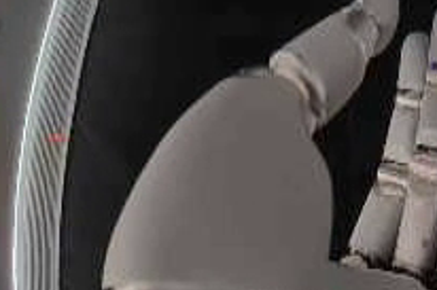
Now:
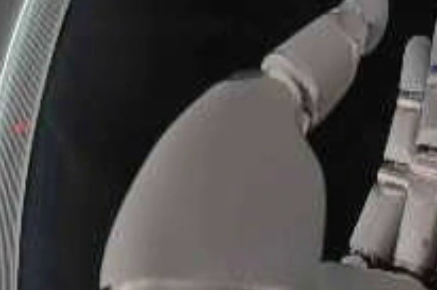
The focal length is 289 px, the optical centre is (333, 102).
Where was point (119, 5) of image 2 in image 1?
[147, 8]
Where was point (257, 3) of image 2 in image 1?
out of view
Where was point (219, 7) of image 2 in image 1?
[251, 1]
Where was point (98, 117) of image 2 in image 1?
[132, 122]
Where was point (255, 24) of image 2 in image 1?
[290, 16]
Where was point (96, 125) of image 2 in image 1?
[130, 130]
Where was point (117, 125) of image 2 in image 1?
[152, 129]
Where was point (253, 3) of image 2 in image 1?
out of view
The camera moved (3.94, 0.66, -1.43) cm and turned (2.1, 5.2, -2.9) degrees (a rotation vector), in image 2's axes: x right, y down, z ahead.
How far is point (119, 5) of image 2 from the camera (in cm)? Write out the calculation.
In image 1: (147, 8)
Lens distortion: too large to triangulate
Estimated depth: about 96.5 cm
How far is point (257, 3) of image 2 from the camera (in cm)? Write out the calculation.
In image 1: out of view, so can't triangulate
Estimated depth: about 78.4 cm
